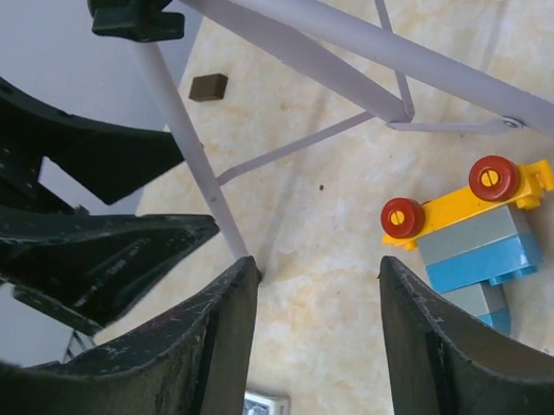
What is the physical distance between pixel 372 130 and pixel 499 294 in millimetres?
183

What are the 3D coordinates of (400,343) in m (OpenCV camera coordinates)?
(0.029, 0.032, 0.105)

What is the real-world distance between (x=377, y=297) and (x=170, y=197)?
0.35m

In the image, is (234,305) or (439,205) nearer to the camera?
(234,305)

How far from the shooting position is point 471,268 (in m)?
0.27

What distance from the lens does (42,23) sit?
1.982 ft

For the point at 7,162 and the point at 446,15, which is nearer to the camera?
the point at 7,162

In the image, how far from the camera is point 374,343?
35.5 cm

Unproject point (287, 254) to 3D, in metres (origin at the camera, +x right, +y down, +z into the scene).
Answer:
(0.011, 0.045, 0.446)

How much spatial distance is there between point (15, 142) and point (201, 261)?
11.52 inches

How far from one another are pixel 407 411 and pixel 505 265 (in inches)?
7.50

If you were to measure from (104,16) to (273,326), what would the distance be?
1.056 ft

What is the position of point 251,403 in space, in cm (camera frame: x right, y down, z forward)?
(-2.1, 17.4, 41.4)

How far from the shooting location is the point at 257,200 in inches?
19.48

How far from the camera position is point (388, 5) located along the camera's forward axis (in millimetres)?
414

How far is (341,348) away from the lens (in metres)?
0.38

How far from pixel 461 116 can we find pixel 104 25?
0.842 ft

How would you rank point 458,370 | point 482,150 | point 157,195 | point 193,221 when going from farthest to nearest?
point 157,195 > point 482,150 > point 193,221 > point 458,370

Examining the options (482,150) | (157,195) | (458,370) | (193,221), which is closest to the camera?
(458,370)

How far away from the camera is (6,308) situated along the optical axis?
681mm

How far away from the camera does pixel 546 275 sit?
0.894 ft

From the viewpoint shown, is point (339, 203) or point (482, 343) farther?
point (339, 203)

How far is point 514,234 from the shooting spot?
252 mm
